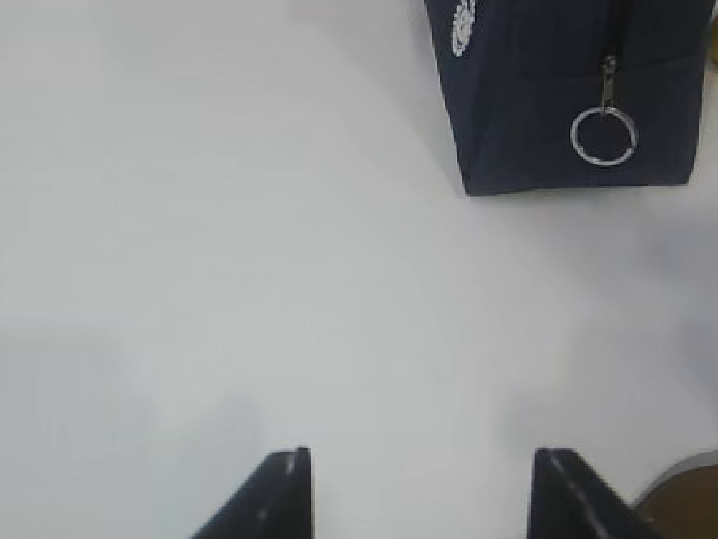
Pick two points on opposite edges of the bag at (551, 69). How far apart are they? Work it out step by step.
Physical size: about 12.8 cm
Edges: (439, 69), (702, 69)
Size in the image = 702 - 439 = 263 px
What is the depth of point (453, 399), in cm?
33.9
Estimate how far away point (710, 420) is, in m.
0.333
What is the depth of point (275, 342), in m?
0.355
